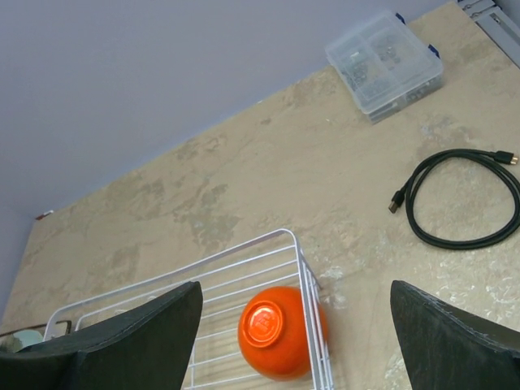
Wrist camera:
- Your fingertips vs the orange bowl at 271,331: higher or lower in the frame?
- higher
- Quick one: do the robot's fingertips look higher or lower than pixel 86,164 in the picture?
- lower
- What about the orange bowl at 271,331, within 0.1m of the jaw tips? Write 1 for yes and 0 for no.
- 0
